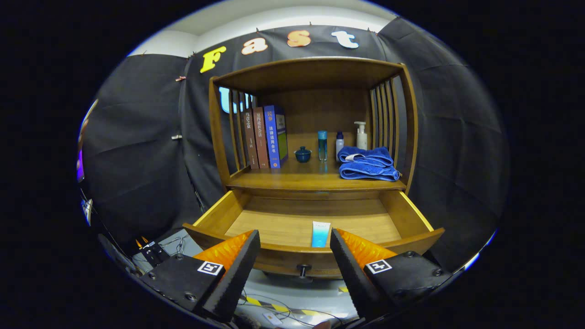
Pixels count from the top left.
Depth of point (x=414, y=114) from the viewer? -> 26.1 centimeters
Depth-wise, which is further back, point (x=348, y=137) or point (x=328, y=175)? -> point (x=348, y=137)
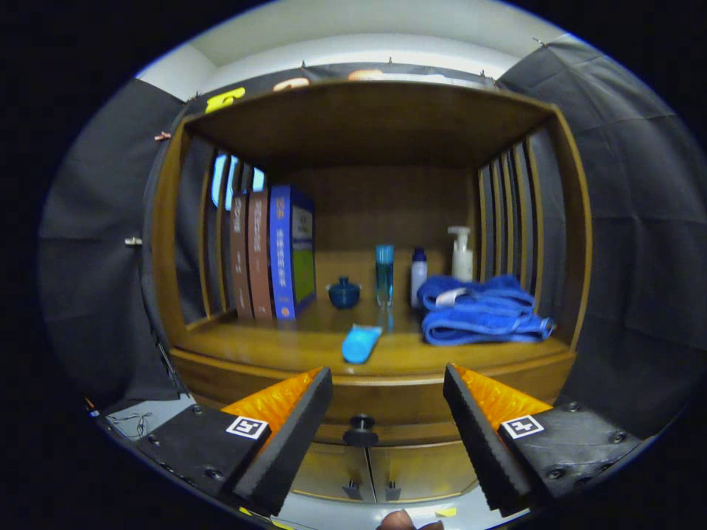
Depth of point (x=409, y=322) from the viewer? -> 38.0 centimeters
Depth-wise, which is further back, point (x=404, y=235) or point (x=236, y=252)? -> point (x=404, y=235)
